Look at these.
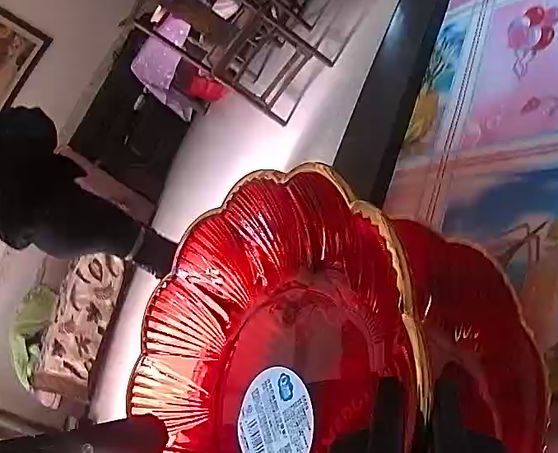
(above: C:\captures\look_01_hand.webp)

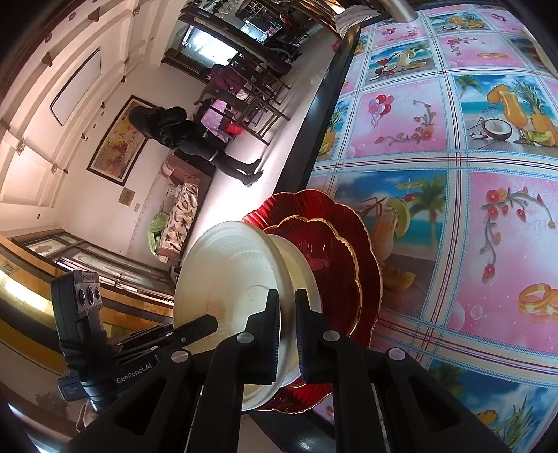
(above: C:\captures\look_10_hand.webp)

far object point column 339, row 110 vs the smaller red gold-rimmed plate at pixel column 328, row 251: point column 339, row 110
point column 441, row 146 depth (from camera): 0.15 metres
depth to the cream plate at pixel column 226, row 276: 0.19 metres
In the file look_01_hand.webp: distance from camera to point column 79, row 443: 0.18 metres
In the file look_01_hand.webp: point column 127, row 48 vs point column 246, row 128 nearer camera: point column 246, row 128
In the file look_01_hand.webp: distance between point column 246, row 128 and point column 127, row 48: 1.99 metres
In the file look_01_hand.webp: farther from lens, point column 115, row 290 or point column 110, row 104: point column 110, row 104
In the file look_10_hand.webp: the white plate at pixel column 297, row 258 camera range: 0.15 metres
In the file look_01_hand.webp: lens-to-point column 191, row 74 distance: 3.75 metres
